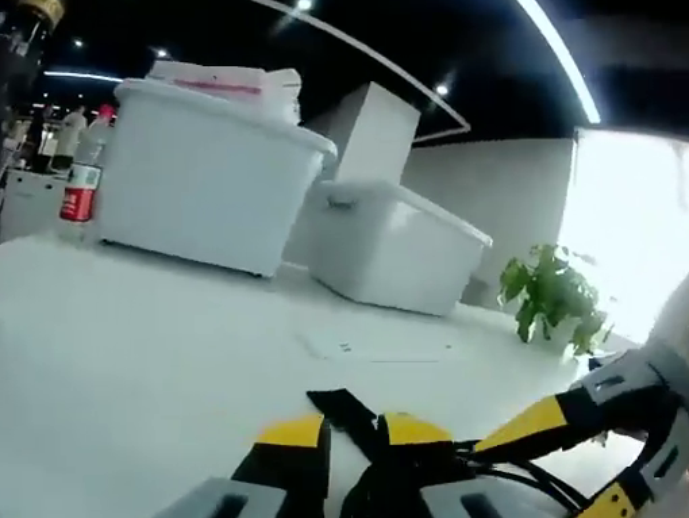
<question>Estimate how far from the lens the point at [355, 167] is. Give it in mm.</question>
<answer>Roughly 2788 millimeters from the viewpoint.</answer>
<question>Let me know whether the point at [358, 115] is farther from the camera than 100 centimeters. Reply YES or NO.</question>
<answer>YES</answer>
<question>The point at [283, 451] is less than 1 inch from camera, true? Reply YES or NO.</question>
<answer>NO</answer>
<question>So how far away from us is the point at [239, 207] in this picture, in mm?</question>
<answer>The camera is 454 millimeters from the point at [239, 207].</answer>
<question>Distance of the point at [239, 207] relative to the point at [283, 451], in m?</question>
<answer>0.438 meters or so.</answer>
